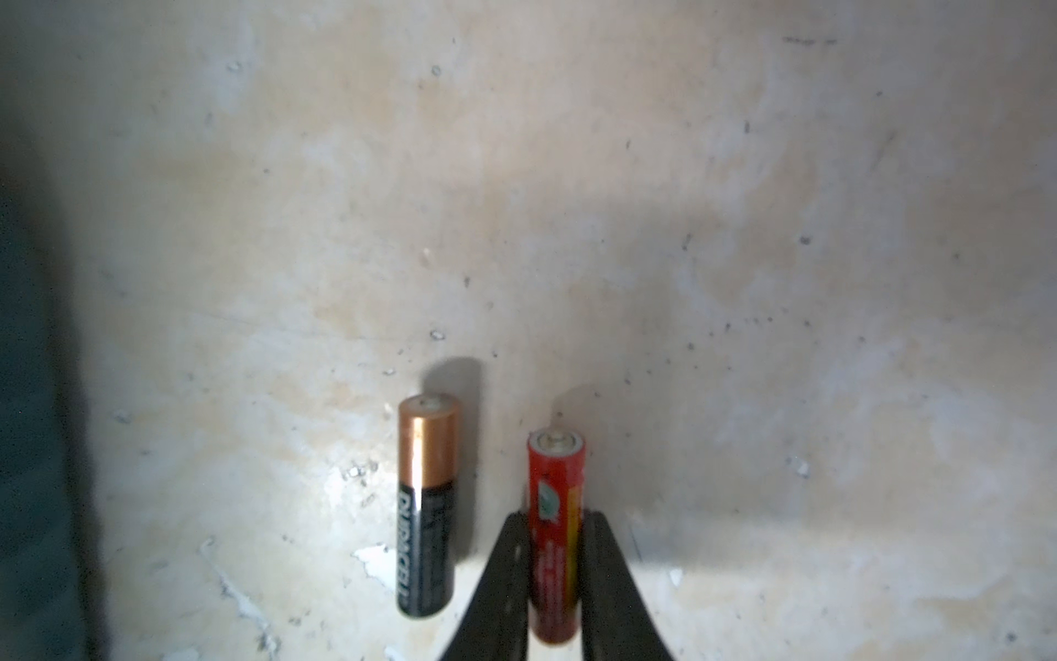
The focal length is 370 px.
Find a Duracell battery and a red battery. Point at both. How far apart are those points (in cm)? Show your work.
Duracell battery: at (431, 411), depth ≈ 8.1 cm
Red battery: at (555, 446), depth ≈ 8.0 cm
Gap across the image ≈ 2.8 cm
Depth gap = 8.1 - 8.0 = 0.1 cm
Straight-line distance = √(gap across the image² + depth gap²) = √(2.8² + 0.1²) = 2.8 cm
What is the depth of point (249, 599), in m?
0.099
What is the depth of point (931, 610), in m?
0.105
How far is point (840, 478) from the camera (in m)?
0.098
